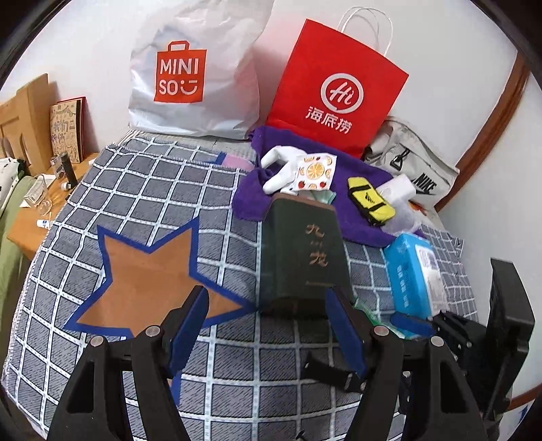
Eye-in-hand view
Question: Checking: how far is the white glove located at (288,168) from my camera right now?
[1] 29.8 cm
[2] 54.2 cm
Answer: 1

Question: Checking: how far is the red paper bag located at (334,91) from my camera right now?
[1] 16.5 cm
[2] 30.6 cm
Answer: 2

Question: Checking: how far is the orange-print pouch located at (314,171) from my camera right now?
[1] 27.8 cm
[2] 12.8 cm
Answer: 1

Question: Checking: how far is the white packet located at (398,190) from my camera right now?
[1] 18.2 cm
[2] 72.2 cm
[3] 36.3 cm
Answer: 3

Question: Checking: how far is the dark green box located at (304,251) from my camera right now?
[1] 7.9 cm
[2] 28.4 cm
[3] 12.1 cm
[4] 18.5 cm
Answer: 4

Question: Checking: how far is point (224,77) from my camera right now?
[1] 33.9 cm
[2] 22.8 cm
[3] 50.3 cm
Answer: 2

